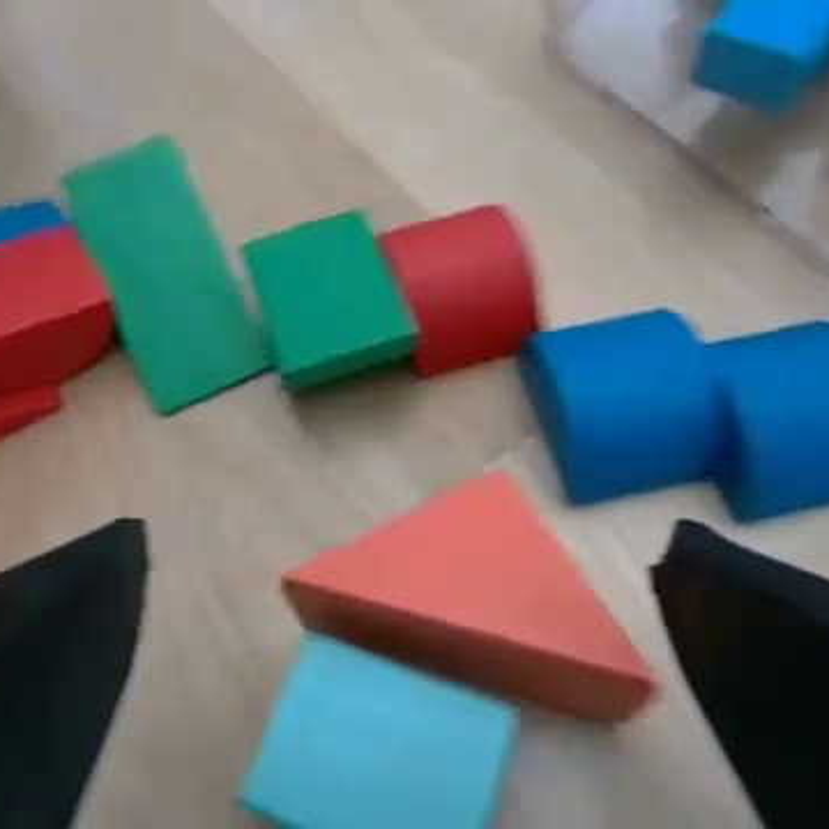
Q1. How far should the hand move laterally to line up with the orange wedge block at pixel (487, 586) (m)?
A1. 0.013 meters to the right

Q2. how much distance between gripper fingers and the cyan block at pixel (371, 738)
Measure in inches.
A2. 1.3 inches

